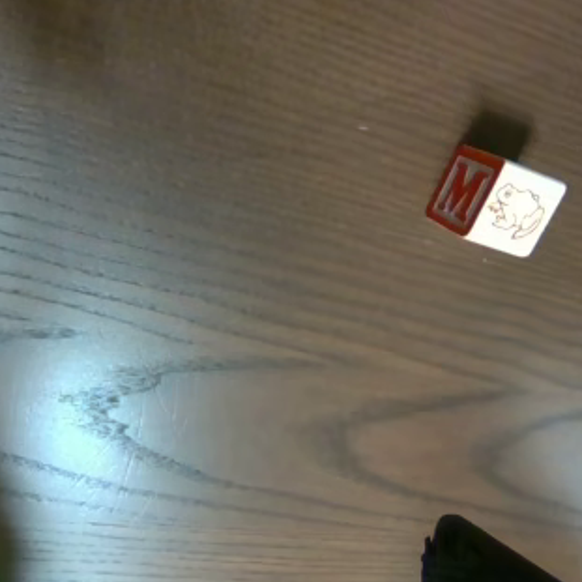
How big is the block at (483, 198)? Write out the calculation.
Physical span ≈ 4.1 cm
Edges: (441, 180), (546, 225)
Span in the image = √((546 − 441)² + (225 − 180)²) = 114 px
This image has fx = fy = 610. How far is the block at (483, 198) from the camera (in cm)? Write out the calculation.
Distance = focal length × physical span ÷ span in the image = 610 × 4.1 ÷ 114 = 21.9 cm
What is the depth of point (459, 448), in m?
0.312
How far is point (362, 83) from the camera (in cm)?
21.4
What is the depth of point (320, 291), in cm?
25.0
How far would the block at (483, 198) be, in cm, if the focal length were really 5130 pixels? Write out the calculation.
Distance = focal length × physical span ÷ span in the image = 5130 × 4.1 ÷ 114 = 184.5 cm
